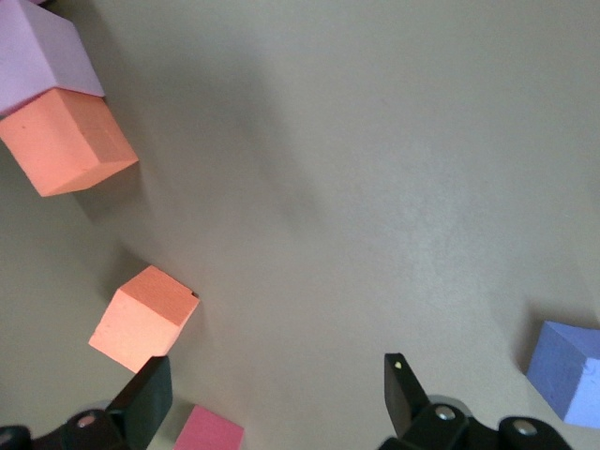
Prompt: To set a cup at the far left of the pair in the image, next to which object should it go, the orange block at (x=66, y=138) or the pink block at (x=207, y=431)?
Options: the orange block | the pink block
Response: the orange block

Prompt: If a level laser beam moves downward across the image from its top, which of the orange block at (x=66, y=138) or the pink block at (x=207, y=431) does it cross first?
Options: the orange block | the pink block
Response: the orange block

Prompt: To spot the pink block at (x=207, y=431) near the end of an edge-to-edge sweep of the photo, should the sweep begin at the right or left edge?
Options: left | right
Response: right

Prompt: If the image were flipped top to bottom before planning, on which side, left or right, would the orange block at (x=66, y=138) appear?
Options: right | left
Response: left

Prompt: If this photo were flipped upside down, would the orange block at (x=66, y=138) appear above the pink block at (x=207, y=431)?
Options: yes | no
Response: no

